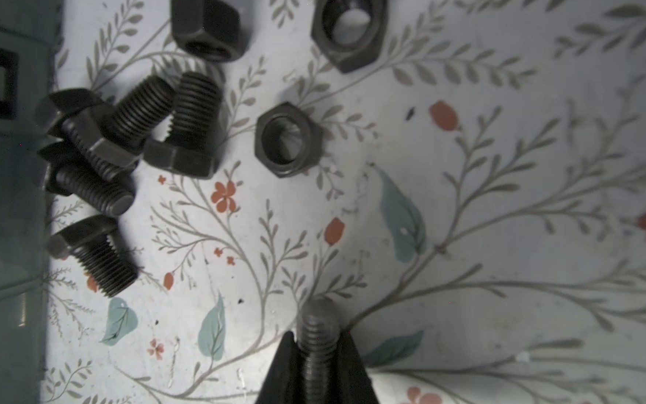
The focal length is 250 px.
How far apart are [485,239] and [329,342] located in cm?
5.9

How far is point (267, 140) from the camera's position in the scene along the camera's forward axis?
0.084 metres

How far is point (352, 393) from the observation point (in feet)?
0.214

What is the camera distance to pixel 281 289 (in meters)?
0.101

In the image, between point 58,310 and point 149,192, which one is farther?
point 58,310

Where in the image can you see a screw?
[317, 317]

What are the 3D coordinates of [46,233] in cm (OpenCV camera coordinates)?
(-15.0, 1.6, 13.1)

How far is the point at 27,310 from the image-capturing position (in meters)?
0.131

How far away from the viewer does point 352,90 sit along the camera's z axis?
0.275ft

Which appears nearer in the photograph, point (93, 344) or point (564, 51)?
point (564, 51)

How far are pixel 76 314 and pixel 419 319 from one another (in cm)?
18.3

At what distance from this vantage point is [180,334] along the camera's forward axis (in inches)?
4.65

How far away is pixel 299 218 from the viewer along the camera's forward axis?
0.310ft

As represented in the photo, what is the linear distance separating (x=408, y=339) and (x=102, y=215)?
0.142 m

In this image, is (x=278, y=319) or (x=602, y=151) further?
(x=278, y=319)

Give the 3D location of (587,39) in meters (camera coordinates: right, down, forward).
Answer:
(0.070, -0.040, 0.067)

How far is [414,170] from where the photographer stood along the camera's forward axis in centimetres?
8.2

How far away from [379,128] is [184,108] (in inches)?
2.66
